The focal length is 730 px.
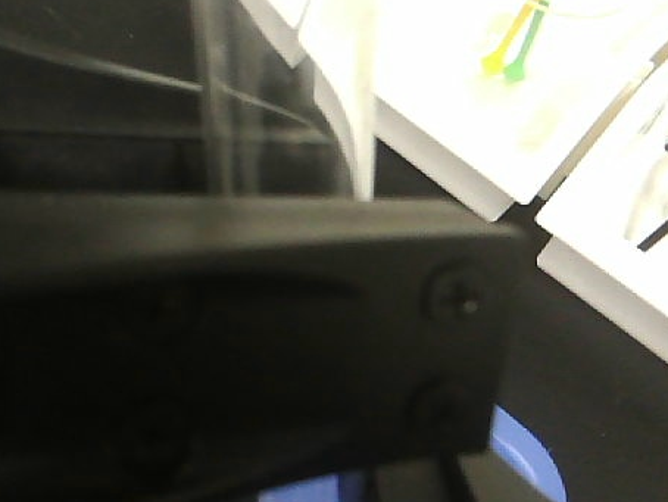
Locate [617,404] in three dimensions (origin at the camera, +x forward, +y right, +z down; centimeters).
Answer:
(39.8, 15.0, 8.2)

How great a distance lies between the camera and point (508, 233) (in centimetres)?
6.9

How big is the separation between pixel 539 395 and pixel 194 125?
0.330 metres

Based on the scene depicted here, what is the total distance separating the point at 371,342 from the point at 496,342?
13mm

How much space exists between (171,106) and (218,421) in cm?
5.3

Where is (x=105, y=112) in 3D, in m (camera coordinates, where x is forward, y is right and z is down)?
(0.094, -0.030, -0.018)

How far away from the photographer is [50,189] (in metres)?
0.094

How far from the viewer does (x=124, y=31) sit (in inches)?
18.82

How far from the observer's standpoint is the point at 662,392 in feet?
1.338

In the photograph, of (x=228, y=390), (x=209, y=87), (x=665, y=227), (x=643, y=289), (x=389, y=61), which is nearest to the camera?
(x=228, y=390)

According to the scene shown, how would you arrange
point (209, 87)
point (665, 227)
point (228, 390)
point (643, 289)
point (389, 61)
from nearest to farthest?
point (228, 390) → point (209, 87) → point (643, 289) → point (665, 227) → point (389, 61)

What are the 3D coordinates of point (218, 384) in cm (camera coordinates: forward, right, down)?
(6.1, -1.0, 1.1)

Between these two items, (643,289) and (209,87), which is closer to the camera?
(209,87)

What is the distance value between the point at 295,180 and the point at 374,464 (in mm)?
42

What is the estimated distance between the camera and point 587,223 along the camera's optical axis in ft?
1.216

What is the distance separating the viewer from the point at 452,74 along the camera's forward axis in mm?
463

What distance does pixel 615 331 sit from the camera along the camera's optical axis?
421 mm

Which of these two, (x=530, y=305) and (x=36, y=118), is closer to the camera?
(x=36, y=118)

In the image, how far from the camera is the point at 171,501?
0.060m

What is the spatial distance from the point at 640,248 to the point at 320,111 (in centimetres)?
35.8

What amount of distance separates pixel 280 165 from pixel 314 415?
41 mm

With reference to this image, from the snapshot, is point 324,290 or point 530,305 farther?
point 530,305

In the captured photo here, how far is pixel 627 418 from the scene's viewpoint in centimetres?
39.4
